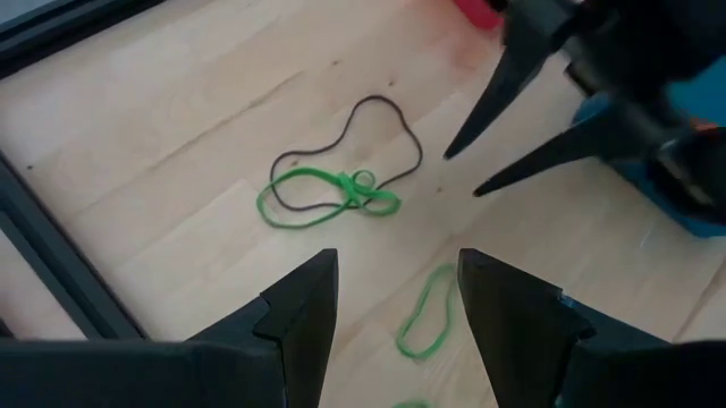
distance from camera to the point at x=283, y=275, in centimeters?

26.1

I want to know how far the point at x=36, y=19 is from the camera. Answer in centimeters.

26.0

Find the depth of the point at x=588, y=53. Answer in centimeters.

17.3

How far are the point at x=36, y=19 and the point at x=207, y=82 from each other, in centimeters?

11.9

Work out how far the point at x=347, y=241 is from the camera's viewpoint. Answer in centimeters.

27.6

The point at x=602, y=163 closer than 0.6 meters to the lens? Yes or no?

yes

